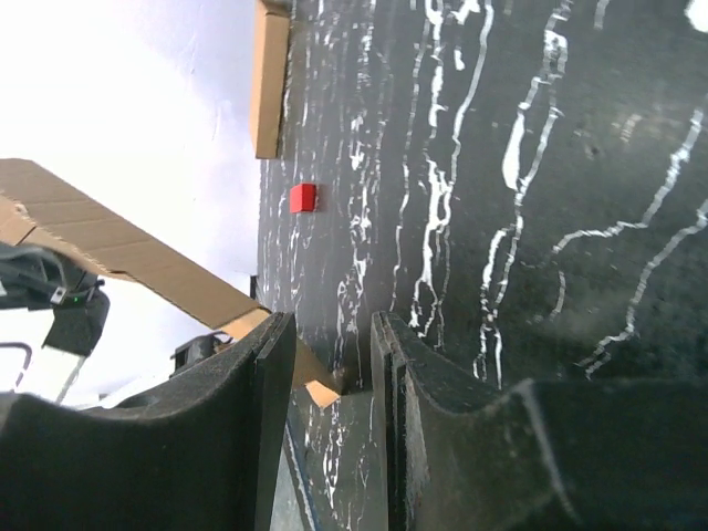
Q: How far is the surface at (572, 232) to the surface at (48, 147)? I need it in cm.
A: about 92 centimeters
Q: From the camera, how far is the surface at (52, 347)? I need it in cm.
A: about 56 centimeters
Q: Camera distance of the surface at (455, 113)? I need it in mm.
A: about 203 millimeters
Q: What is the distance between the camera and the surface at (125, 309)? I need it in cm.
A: about 91 centimeters
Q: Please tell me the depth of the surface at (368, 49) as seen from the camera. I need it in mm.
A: about 303 millimeters
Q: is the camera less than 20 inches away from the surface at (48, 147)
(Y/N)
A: N
